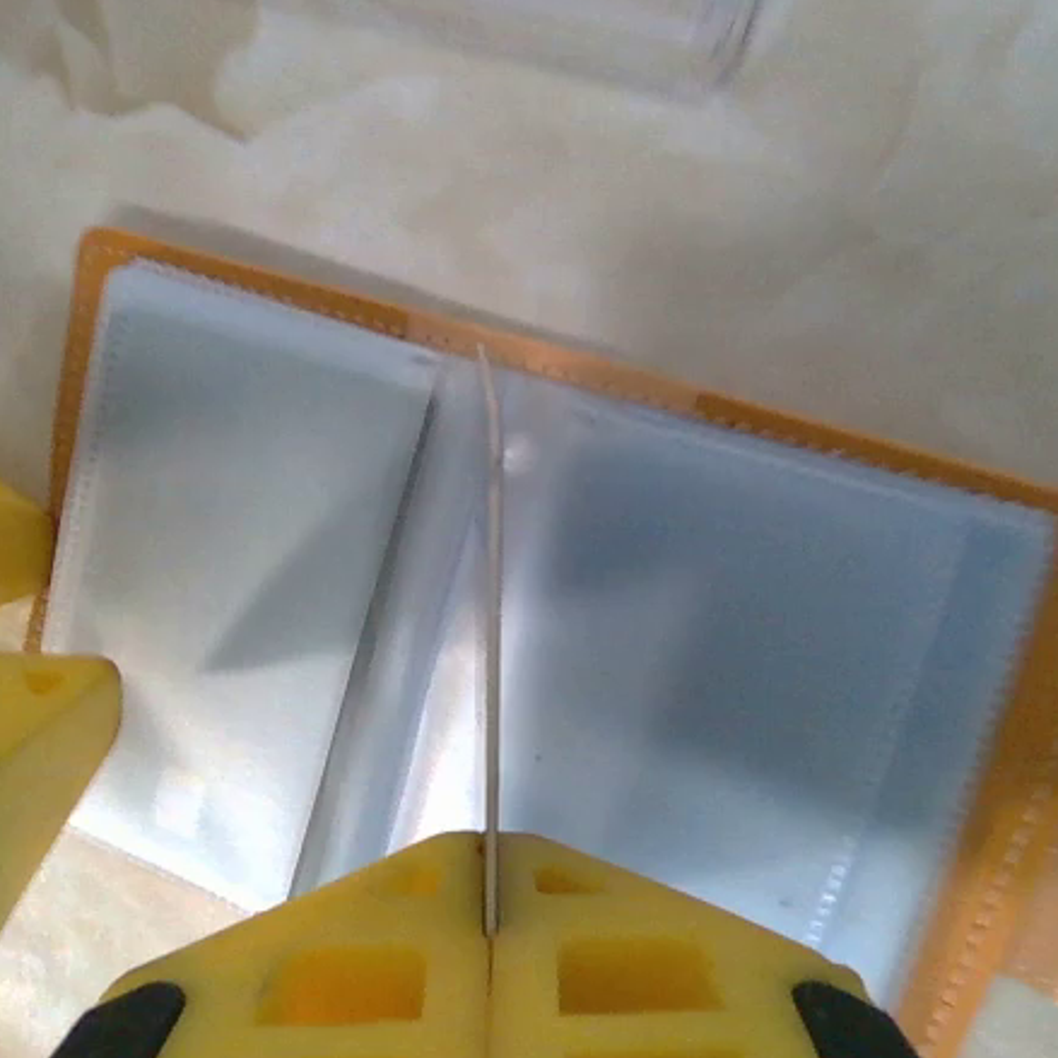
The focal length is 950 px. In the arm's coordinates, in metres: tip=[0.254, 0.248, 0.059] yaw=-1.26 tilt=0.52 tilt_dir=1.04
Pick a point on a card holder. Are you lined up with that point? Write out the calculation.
Card holder: pixel (815, 659)
Where the gripper would land: (595, 745)
Gap right in the picture ≈ 0.030 m
Gap up in the picture ≈ 0.015 m
Picture right, in the arm's axes = (cos(yaw), sin(yaw)) = (cos(-1.26), sin(-1.26)) = (0.306, -0.952)
Picture up, in the arm's axes = (-sin(yaw), cos(yaw)) = (0.952, 0.306)
Move = gap right · picture right + gap up · picture up = 0.030 · (0.306, -0.952) + 0.015 · (0.952, 0.306) = (0.023, -0.024) m
Goal = tip + move = (0.254, 0.248) + (0.023, -0.024) = (0.277, 0.224) m
Length of the move = √(0.023² + (-0.024)²) = 0.033 m
Lined up (within 0.02 m)? 0.033 ≥ 0.02, so no
